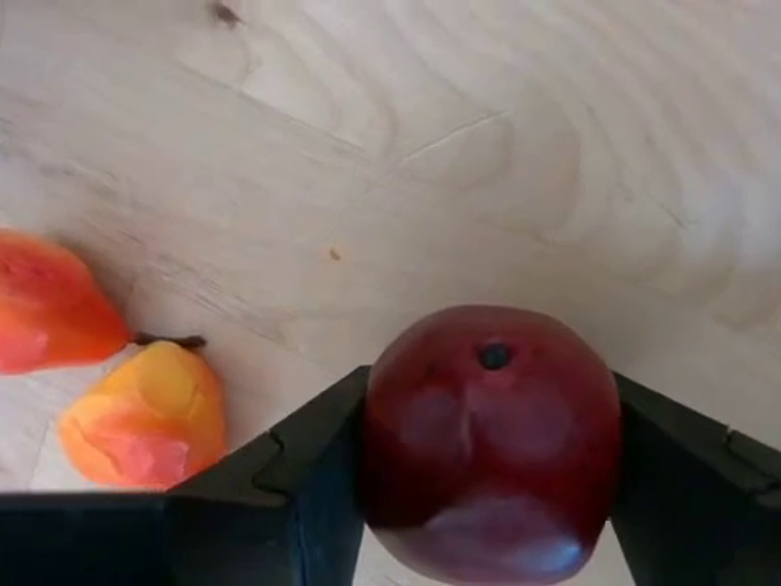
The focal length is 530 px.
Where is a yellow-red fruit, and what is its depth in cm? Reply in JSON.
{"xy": [20, 316], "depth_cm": 9.8}
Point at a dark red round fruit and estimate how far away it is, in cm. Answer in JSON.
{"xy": [493, 424], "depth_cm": 7.2}
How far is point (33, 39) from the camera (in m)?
0.110
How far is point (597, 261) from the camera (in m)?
0.102
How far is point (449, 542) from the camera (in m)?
0.075
